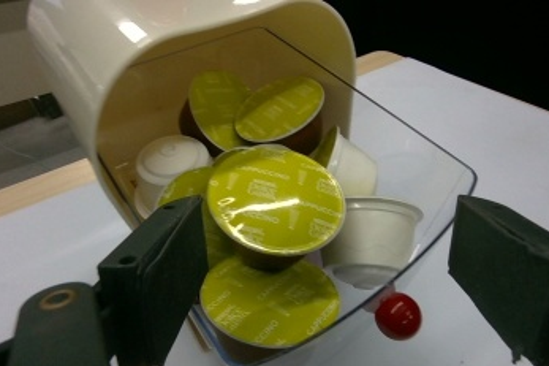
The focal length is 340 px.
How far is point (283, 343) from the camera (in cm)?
11.0
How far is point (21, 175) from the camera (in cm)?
149.6
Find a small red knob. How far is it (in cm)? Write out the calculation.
Location: (399, 312)
Endpoints: (380, 306), (418, 328)
Size in pixels = √((418 − 380)² + (328 − 306)²) = 44 px
Physical size ≈ 1.5 cm
Depth = focal length × physical size / size in pixels = 340 × 1.5 / 44 = 11.6 cm
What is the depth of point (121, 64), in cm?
10.5
